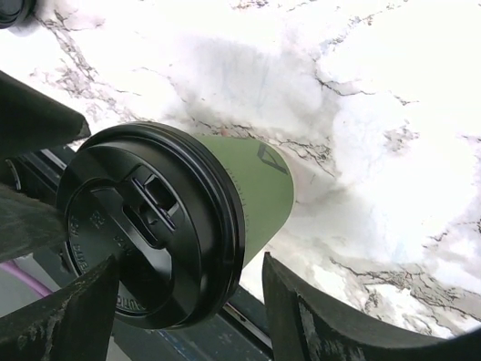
[request] Q: lateral offset of the lid near (149, 237) from the end effector's fingertips.
[reply] Left by 0.6 inches.
[request] Range to the lid near (149, 237)?
[reply] Approx. 5.2 inches.
